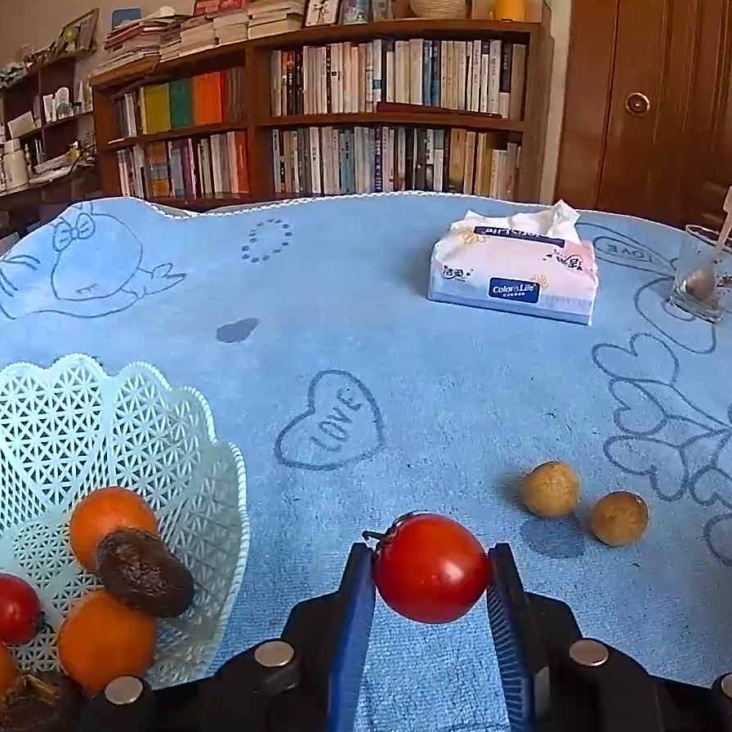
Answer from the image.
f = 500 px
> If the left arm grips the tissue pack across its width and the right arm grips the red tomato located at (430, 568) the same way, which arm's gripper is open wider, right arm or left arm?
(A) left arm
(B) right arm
(A)
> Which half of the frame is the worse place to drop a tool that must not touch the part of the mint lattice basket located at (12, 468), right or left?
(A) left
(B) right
(A)
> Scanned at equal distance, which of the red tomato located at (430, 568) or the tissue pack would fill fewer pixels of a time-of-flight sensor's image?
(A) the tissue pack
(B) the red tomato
(B)
